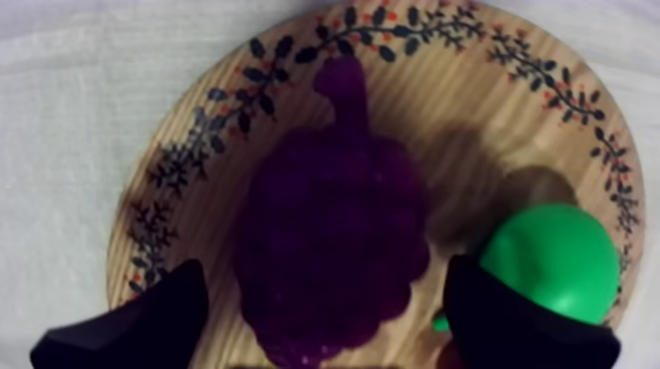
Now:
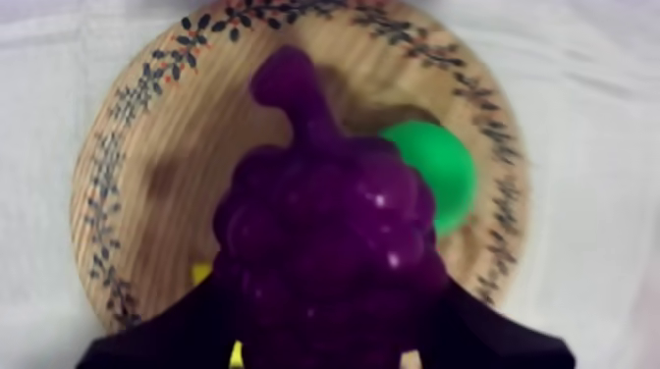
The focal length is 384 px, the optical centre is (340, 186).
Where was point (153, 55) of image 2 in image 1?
[209, 95]
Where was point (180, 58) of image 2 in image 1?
[249, 100]
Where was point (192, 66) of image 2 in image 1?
[269, 112]
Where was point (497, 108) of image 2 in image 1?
[629, 170]
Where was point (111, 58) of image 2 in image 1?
[146, 92]
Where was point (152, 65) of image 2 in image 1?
[208, 110]
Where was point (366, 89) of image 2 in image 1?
[498, 146]
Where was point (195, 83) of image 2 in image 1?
[274, 136]
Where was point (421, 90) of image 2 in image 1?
[558, 150]
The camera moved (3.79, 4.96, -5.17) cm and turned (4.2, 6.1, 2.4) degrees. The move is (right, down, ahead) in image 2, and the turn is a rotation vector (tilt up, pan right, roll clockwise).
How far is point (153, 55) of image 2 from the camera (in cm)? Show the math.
In image 1: (209, 95)
Lens distortion: too large to triangulate
Depth ~ 18.3 cm
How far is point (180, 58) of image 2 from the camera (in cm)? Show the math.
In image 1: (249, 100)
Lens distortion: too large to triangulate
Depth ~ 18.8 cm
